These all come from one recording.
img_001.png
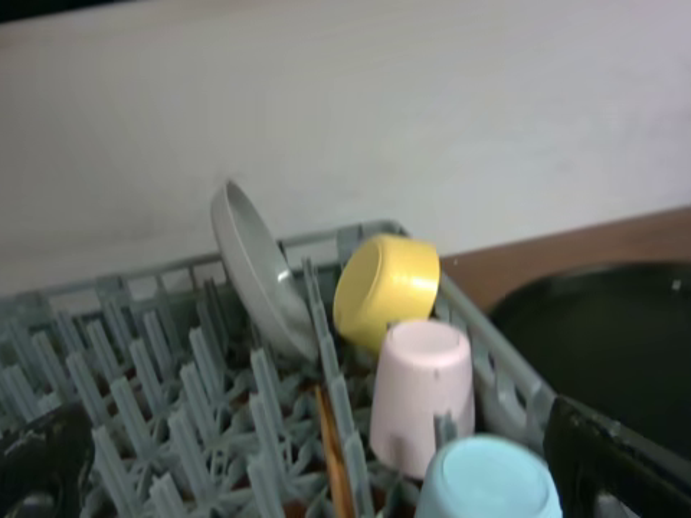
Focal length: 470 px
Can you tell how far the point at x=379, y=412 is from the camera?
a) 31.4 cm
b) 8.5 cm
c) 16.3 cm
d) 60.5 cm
a
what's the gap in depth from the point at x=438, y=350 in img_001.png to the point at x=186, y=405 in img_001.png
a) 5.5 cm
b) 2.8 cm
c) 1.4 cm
a
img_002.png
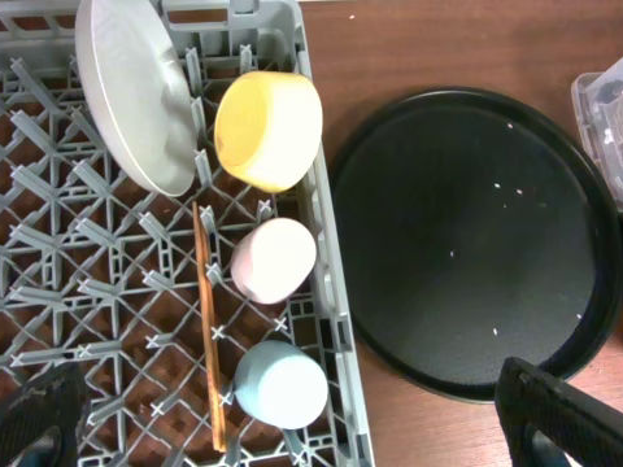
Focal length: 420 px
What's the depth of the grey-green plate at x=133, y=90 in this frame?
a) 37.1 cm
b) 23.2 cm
a
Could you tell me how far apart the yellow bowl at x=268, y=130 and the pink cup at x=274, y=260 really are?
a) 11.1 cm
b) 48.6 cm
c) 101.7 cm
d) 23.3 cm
a
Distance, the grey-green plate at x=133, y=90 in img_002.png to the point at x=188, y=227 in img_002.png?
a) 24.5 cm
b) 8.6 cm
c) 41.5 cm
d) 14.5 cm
d
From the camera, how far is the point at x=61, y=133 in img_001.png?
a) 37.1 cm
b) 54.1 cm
b
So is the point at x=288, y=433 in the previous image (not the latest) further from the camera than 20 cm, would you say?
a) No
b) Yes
b
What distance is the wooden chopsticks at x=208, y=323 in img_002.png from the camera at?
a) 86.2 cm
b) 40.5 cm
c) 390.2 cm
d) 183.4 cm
b
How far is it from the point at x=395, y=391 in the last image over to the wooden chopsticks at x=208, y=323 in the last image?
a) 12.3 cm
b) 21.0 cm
b
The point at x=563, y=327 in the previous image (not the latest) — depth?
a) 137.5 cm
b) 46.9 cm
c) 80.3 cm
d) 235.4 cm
b
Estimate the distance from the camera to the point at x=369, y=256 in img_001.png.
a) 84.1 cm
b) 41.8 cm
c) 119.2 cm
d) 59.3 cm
b
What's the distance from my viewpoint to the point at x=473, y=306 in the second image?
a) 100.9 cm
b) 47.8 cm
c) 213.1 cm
b
